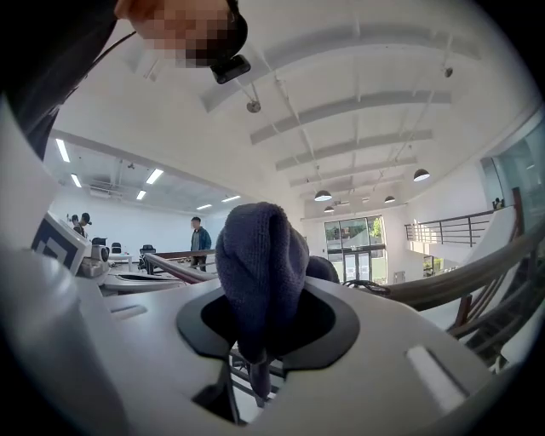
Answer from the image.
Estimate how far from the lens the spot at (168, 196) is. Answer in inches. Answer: 218.8 in.
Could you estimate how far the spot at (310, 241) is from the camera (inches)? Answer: 293.3 in.
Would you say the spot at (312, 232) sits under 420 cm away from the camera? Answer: Nope.
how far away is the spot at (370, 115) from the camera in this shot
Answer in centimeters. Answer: 217.6 cm.
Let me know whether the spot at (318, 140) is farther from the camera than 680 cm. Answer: Nope.
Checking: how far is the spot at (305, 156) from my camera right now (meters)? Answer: 3.893 m.
